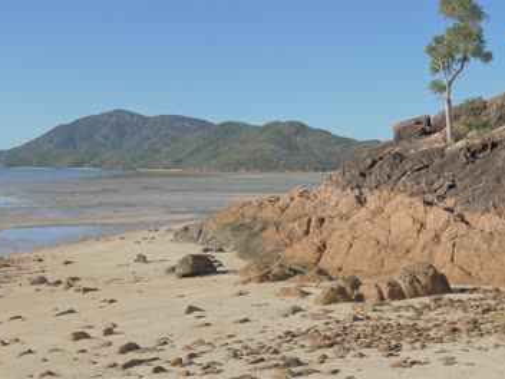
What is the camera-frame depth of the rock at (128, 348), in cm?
1180.5
